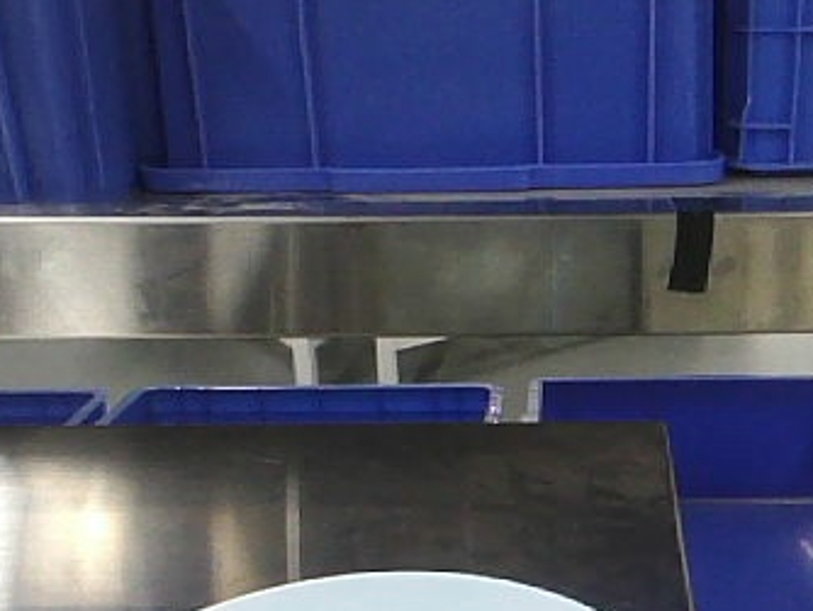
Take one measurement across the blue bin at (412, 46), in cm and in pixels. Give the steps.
True size: about 33.0 cm
Endpoints: (159, 46), (711, 46)
Apparent size = 711 - 159 = 552 px
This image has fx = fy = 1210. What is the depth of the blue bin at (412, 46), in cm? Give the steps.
Distance from the camera = focal length * true size / apparent size = 1210 * 33.0 / 552 = 72.3 cm
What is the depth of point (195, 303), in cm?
59.3
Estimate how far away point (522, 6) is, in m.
0.712
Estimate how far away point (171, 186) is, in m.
0.733
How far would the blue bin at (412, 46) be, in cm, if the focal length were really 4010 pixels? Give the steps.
Distance from the camera = focal length * true size / apparent size = 4010 * 33.0 / 552 = 239.7 cm
